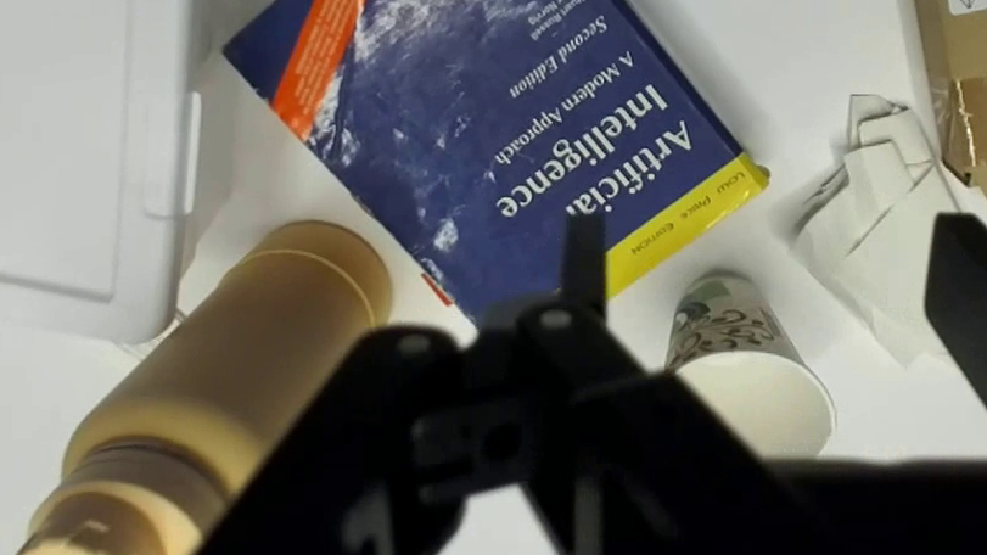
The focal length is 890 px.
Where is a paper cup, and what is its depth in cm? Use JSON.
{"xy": [749, 382], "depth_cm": 45.1}
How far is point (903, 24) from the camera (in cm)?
49.4
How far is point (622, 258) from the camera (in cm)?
49.1
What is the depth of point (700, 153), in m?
0.471
